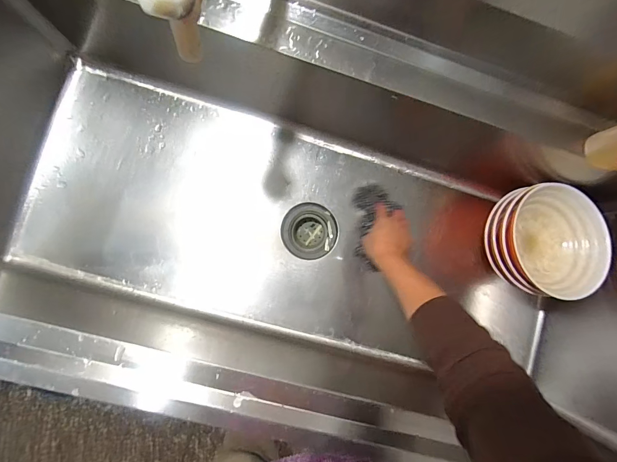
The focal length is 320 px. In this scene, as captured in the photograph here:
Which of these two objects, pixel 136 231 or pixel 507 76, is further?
pixel 136 231

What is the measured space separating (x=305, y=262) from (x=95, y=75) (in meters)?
0.547

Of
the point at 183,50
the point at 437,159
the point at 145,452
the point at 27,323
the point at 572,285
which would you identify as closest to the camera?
the point at 183,50

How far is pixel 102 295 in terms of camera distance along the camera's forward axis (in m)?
0.588

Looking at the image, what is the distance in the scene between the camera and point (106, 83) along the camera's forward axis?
2.070ft

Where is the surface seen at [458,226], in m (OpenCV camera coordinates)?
(0.327, -0.010, 0.694)

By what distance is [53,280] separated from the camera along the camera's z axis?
581 millimetres

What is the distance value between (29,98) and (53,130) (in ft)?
0.192

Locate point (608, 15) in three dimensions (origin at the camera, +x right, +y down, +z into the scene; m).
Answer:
(0.439, -0.315, 0.466)

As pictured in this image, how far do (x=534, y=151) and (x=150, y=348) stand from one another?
0.707 metres

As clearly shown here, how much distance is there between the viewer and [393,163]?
0.678 m

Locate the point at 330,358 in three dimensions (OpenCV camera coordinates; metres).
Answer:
(0.043, 0.243, 0.610)

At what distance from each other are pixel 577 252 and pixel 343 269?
44.2 centimetres

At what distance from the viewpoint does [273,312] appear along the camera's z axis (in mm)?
633

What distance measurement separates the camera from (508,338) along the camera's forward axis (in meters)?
0.691

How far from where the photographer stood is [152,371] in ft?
1.267

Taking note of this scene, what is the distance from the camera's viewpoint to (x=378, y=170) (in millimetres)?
673

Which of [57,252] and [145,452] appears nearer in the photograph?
[57,252]

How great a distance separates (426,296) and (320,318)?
0.261 meters

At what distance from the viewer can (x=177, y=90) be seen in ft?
2.103

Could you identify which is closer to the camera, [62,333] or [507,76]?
[62,333]

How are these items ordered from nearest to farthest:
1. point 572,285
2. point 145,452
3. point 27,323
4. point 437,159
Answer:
point 27,323
point 572,285
point 437,159
point 145,452

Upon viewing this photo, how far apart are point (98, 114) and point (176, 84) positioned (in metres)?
0.160
